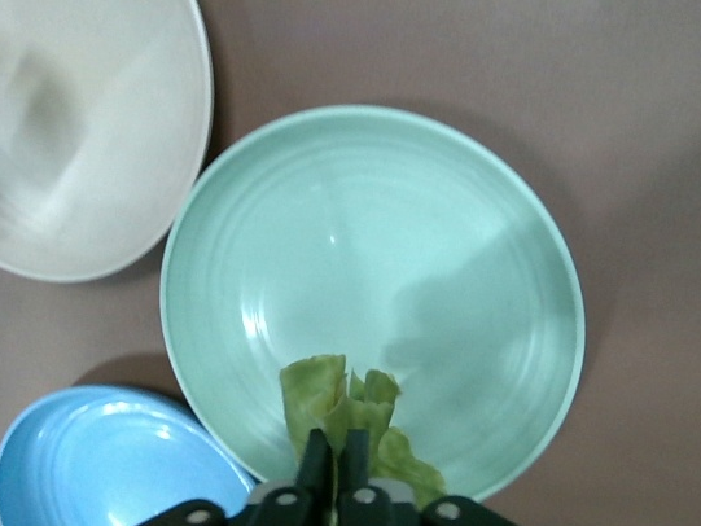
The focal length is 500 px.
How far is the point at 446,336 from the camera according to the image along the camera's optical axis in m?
0.245

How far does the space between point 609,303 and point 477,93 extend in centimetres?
11.3

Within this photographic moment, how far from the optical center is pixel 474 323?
0.781ft

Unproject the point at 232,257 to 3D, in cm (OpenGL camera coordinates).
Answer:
(-6.1, 0.3, -26.1)

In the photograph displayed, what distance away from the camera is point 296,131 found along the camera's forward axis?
0.222 m

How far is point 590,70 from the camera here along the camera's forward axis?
0.679ft

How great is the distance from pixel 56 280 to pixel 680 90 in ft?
1.028

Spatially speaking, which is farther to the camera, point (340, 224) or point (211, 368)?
point (211, 368)

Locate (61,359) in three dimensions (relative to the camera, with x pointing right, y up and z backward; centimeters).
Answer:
(-18.3, -6.1, -32.3)

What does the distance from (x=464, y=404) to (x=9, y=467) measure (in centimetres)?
28.5

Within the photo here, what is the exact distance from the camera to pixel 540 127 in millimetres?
217

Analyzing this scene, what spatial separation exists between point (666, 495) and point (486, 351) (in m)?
0.114

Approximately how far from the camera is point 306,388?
0.549ft

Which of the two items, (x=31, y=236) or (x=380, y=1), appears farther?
(x=31, y=236)

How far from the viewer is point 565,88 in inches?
8.30

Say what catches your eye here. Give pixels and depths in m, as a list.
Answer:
- mint plate [381,270]: 0.247 m
- lettuce [342,406]: 0.156 m

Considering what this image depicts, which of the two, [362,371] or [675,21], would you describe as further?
[362,371]

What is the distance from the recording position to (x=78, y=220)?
278 millimetres
